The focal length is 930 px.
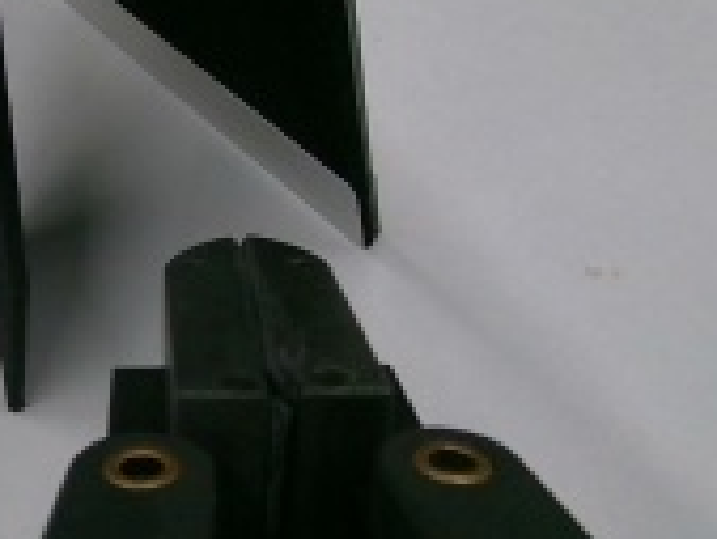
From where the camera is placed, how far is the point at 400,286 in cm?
22.3

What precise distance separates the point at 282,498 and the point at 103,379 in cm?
12.8

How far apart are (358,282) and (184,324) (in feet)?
0.45

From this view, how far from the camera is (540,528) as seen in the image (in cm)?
6.8

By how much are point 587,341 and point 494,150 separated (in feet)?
0.19

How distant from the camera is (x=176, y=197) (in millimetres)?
230

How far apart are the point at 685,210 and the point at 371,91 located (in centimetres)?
8.3

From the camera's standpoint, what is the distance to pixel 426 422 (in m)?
0.20

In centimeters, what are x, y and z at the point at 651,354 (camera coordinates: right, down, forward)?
(6.3, 1.9, 22.2)

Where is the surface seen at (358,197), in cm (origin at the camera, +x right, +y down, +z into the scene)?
(-0.1, -1.7, 21.8)

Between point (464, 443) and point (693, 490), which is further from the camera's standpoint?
point (693, 490)

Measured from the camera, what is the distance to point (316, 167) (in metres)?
0.22

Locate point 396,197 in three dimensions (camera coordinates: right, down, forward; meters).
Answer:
(0.008, -0.018, 0.238)

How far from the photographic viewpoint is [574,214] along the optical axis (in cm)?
24.2

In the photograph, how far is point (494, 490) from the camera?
0.236 ft

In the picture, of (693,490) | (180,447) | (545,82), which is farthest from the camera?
(545,82)

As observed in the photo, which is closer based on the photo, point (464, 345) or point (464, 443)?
point (464, 443)

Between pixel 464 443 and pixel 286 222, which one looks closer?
pixel 464 443

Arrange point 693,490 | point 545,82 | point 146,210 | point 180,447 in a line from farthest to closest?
point 545,82 → point 146,210 → point 693,490 → point 180,447

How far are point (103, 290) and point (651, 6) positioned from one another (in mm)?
181

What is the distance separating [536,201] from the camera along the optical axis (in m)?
0.24

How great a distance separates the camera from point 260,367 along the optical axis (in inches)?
3.25
